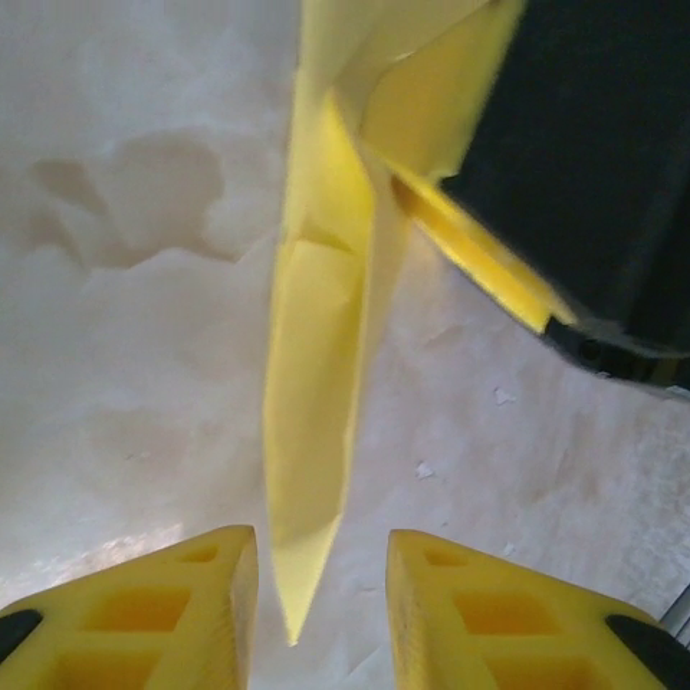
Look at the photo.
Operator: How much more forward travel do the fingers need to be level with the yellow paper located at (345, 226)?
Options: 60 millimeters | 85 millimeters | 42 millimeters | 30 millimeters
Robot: 85 millimeters
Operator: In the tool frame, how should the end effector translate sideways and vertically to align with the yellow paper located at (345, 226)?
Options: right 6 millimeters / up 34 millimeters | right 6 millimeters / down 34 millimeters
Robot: right 6 millimeters / up 34 millimeters
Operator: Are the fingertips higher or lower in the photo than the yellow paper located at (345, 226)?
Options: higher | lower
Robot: lower
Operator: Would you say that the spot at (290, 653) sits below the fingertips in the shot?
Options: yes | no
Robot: yes
